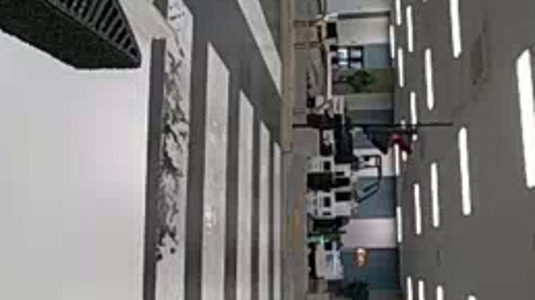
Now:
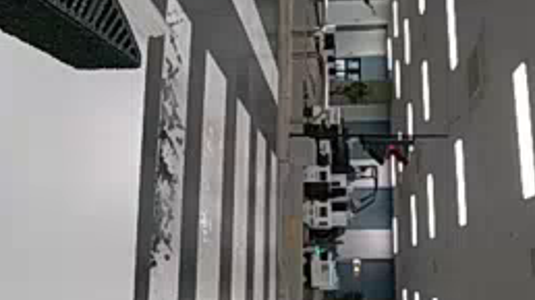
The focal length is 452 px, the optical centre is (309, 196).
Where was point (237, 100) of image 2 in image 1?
[240, 92]
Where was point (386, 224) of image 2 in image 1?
[390, 213]
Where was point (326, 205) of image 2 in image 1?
[330, 195]
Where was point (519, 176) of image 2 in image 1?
[523, 165]
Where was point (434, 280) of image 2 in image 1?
[439, 268]
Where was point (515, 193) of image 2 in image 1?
[519, 182]
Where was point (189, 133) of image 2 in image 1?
[193, 127]
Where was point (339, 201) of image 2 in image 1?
[342, 191]
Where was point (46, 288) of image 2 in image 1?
[59, 292]
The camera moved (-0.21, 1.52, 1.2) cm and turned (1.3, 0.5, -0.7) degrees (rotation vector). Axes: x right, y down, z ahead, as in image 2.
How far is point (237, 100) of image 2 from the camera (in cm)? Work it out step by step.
Match in image 1: (240, 92)
Lens distortion: small
With the camera's turn undone = (240, 92) rotated by (-1.3, -0.5, 0.7) degrees = (238, 102)
Parallax in y = 102 - 100 = 2 px, too small to triangulate
Depth by eye ≈ 427.7 cm
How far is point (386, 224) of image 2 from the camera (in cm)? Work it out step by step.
Match in image 1: (390, 213)
Lens distortion: small
With the camera's turn undone = (390, 213) rotated by (-1.3, -0.5, 0.7) degrees = (386, 224)
Parallax in x = 386 - 386 = 0 px, too small to triangulate
Depth by eye ≈ 1309.2 cm
